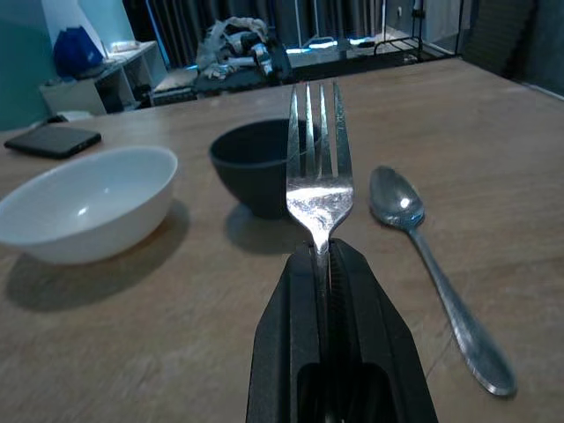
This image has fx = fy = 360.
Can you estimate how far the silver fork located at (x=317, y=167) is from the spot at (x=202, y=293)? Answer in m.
0.130 m

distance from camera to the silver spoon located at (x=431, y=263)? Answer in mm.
216 mm

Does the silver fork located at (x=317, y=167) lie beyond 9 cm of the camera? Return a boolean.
True

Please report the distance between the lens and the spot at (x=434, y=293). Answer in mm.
203 mm

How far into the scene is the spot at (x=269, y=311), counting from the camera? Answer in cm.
7.8 cm

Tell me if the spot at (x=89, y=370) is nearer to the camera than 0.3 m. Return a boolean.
True

